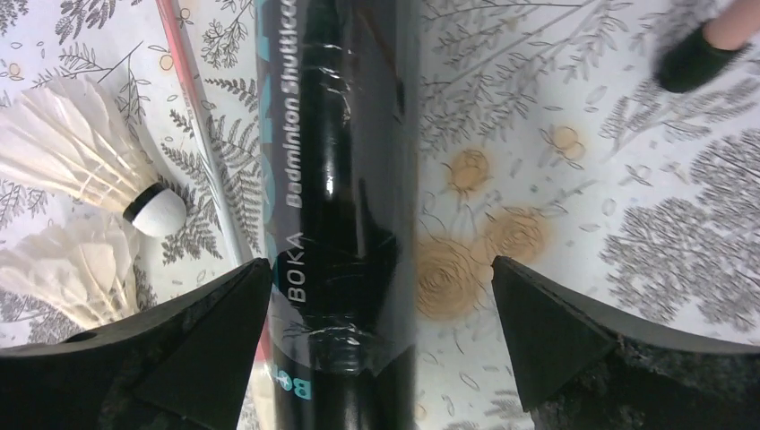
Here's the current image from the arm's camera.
Gripper aimed at the black tube at column 336, row 45, within 40 millimeters? Return JSON.
Answer: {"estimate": false}
What's the approach distance from the fingertips to the black tube at column 336, row 45 (millimeters)? Roughly is fine. Return JSON.
Answer: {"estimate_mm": 36}
Is the gap between the fingertips and the white shuttlecock at column 72, row 152 smaller than 360 millimeters? Return JSON.
Answer: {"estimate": true}
